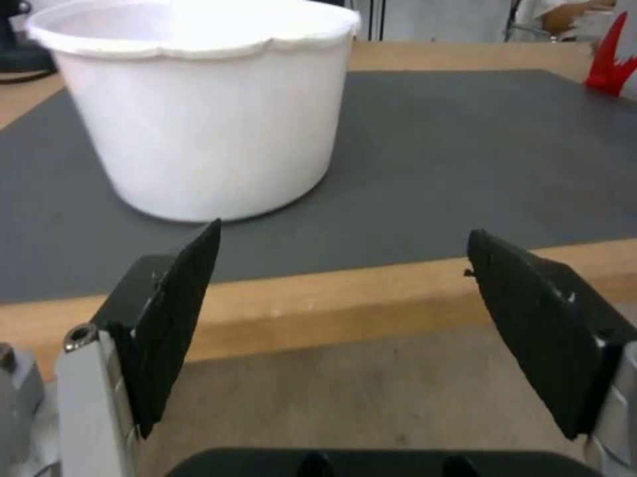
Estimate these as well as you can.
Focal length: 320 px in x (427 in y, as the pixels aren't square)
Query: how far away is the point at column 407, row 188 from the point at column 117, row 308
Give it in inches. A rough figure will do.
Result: About 9 in apart.
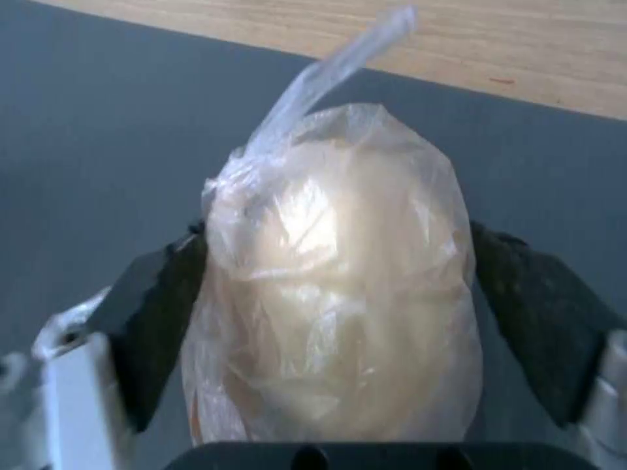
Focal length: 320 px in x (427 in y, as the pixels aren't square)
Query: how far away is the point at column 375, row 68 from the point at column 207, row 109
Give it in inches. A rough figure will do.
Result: About 4 in apart.
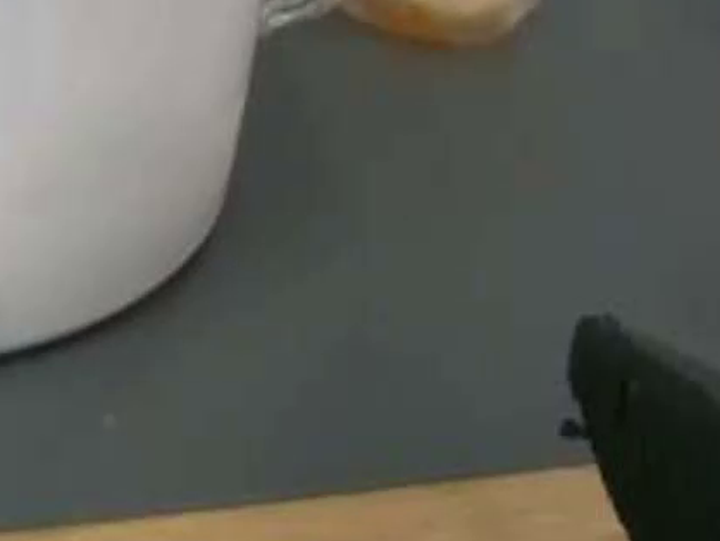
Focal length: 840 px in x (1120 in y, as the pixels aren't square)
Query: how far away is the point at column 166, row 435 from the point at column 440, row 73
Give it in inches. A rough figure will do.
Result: About 9 in apart.
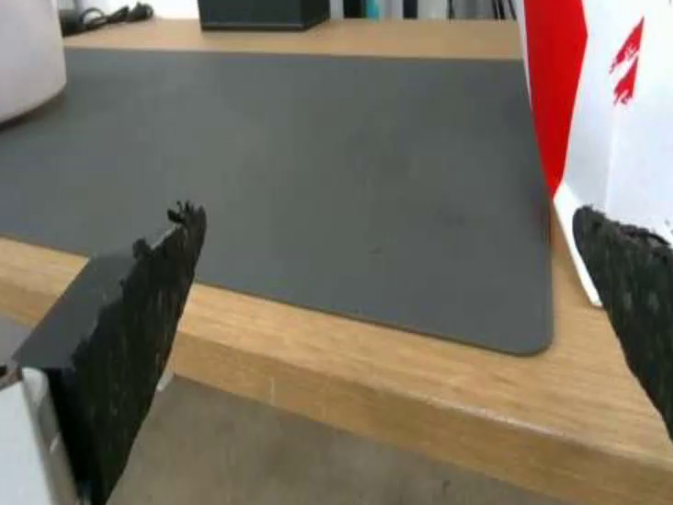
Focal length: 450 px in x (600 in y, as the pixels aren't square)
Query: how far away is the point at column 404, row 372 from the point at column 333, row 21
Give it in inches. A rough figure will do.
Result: About 27 in apart.
